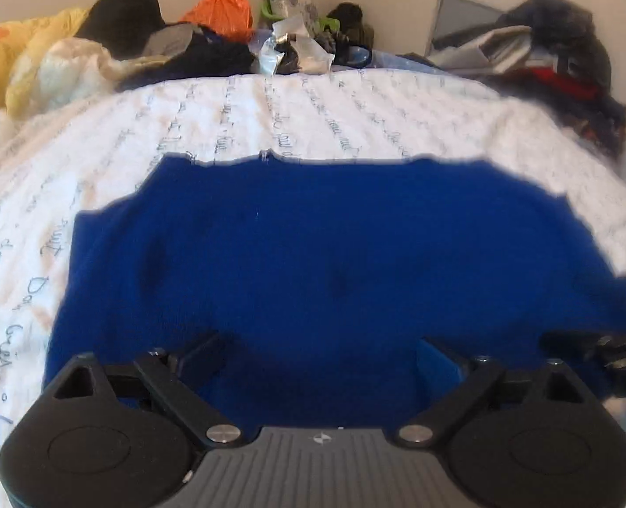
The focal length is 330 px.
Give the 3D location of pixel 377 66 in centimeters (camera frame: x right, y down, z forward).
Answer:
(18.1, -53.8, 81.4)

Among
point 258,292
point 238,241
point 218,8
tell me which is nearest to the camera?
point 258,292

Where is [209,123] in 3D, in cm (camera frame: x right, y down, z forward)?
(-12.5, -15.7, 35.9)

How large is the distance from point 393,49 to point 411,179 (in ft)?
8.320

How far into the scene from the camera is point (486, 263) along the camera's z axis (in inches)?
8.39

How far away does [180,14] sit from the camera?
1.499 metres

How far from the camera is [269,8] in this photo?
5.930 feet

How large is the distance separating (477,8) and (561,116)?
0.999m

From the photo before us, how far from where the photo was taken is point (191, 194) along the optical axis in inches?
9.13

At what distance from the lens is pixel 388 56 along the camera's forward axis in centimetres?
82.3

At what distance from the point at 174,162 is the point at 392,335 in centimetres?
23.1

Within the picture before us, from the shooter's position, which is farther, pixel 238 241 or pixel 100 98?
pixel 100 98

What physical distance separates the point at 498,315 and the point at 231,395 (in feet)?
0.527

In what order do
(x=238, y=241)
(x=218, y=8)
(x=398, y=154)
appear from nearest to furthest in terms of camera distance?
(x=238, y=241)
(x=398, y=154)
(x=218, y=8)

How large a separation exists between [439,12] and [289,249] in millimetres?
2510

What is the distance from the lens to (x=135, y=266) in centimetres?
17.8

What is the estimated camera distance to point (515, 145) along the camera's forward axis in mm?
441

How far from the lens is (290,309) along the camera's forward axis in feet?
0.571

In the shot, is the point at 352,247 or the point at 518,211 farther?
the point at 518,211

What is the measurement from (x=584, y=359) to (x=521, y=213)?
0.172 m

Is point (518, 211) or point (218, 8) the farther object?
point (218, 8)

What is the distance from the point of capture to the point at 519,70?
1.196 metres

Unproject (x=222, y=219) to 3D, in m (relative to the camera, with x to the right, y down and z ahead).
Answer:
(-0.061, -0.024, 0.217)
